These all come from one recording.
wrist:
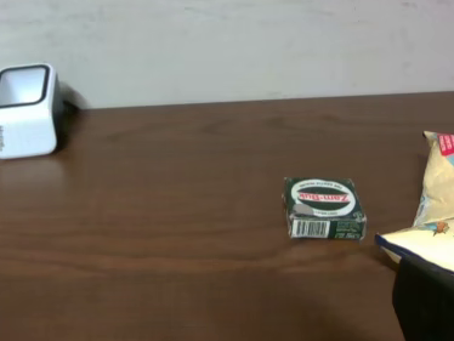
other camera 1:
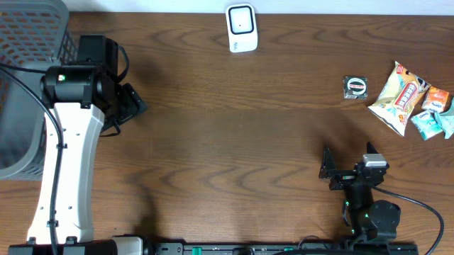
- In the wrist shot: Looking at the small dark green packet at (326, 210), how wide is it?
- About 64mm.
